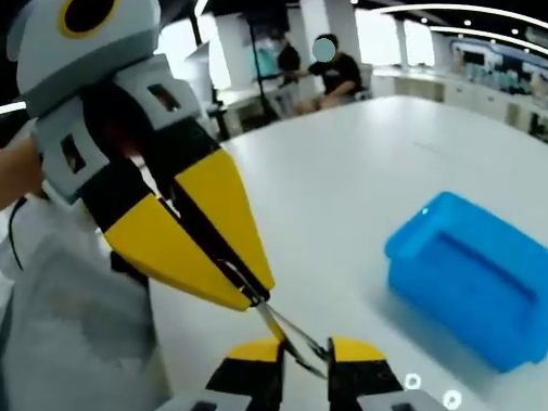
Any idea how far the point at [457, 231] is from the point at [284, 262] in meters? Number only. 0.202
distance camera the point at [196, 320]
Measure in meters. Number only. 0.211
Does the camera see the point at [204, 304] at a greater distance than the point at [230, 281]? Yes.
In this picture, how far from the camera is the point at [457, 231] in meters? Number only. 0.196
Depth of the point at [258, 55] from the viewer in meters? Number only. 1.545
